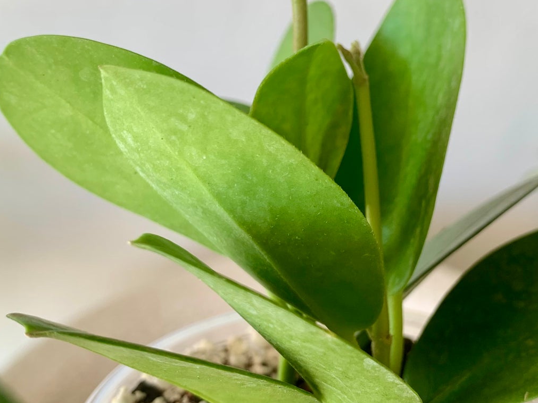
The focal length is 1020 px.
Depth to the thick succulent leaf at x=410, y=114, please. (in centimetres) No need to be exact.
Answer:
20 cm
Estimate depth: the cut woody stem at x=300, y=43. (in centimetres) No need to be exact.
Answer:
19 cm
Looking at this photo, is the surface at x=322, y=217 or the green stem at x=369, y=184 farther from where the picture was taken?
Answer:
the green stem at x=369, y=184
Depth reading at the surface at x=501, y=322? (in centimetres) No need to be exact.
Answer:
21 cm
Depth ordering question: the surface at x=390, y=50 in front of the surface at x=151, y=387 relative to the camera?
Answer:
yes
